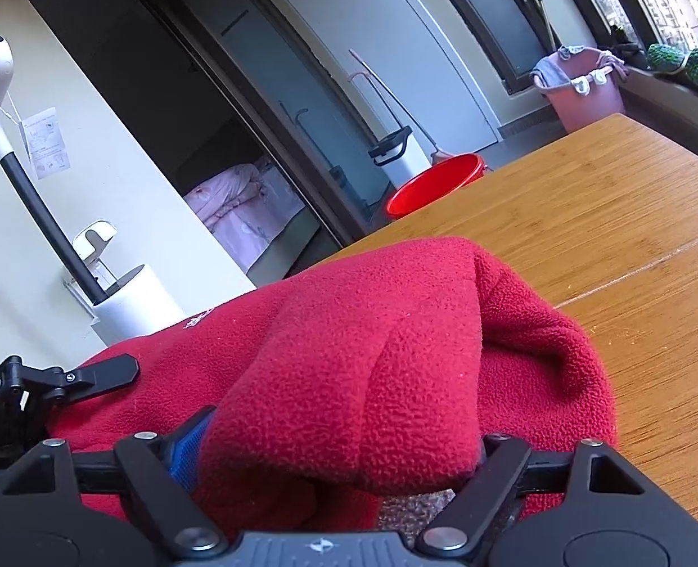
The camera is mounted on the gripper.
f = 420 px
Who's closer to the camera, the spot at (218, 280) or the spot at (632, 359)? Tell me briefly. It looks like the spot at (632, 359) is nearer.
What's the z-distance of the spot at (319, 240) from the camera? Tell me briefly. Roughly 103.2 inches.
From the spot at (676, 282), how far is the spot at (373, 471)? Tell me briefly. roughly 7.8 inches
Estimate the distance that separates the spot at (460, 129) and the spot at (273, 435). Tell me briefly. ~101.2 inches
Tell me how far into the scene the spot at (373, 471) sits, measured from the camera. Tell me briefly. Its depth is about 3.4 inches.
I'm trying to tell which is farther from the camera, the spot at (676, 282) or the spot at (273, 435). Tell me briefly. The spot at (676, 282), it's more distant.
